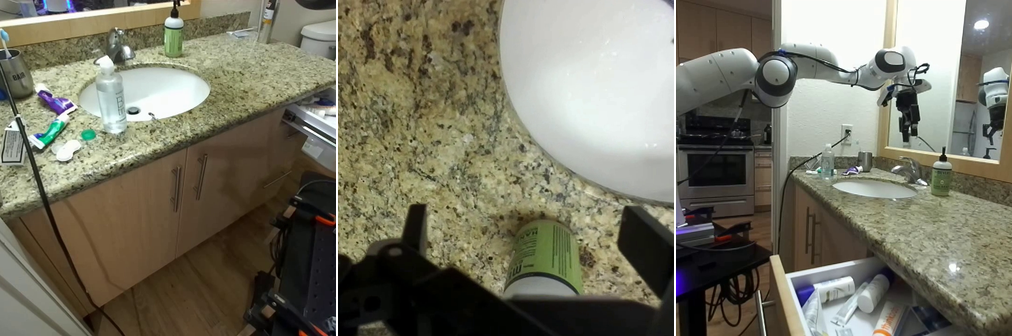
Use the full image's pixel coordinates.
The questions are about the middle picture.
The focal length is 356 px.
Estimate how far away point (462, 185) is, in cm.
39.4
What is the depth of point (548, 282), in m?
0.283
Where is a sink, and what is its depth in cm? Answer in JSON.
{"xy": [585, 106], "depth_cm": 44.8}
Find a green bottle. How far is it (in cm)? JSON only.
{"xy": [544, 253], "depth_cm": 31.6}
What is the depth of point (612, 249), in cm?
37.4
